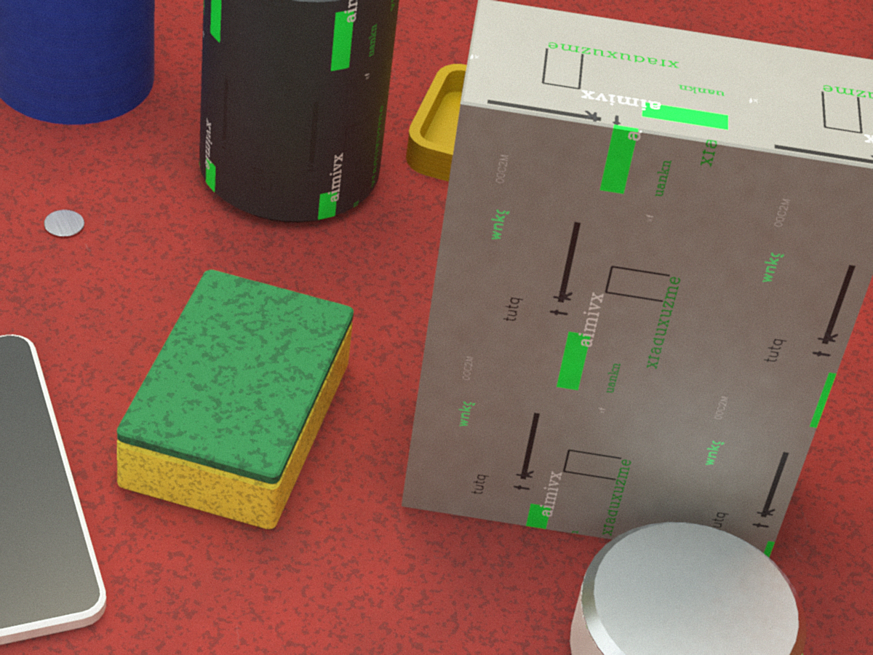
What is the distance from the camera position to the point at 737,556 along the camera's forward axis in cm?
71.0

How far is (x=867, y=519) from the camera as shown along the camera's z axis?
77.9 cm

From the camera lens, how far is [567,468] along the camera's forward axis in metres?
0.728

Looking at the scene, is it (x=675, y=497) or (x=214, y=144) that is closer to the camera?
(x=675, y=497)

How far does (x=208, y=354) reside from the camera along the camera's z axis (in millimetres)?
758

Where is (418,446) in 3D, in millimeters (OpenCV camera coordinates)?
(-7, 47, 729)

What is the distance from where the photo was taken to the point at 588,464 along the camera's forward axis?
2.381ft

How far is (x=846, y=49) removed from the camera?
1.031m

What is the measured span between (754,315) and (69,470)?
27.8cm

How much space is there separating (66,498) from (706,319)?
10.22 inches

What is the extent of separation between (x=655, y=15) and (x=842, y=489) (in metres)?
0.348

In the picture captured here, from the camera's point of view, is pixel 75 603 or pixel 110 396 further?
pixel 110 396

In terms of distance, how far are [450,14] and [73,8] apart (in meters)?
0.233

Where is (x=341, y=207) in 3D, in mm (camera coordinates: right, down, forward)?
(-45, -56, 872)

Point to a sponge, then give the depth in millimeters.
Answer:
[235, 399], 742 millimeters

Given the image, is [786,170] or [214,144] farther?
[214,144]

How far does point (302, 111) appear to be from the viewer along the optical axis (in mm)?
822

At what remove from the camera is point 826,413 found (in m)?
0.821
